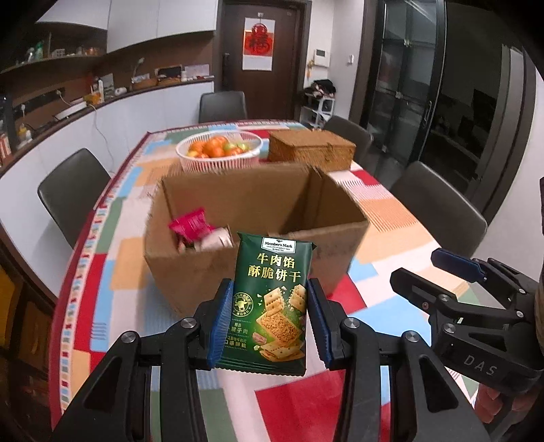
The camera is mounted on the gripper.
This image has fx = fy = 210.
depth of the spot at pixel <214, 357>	7cm.
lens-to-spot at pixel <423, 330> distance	25cm.
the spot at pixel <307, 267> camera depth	11cm.
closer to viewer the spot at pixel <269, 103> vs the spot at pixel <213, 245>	The spot at pixel <213, 245>.
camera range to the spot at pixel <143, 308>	26cm.
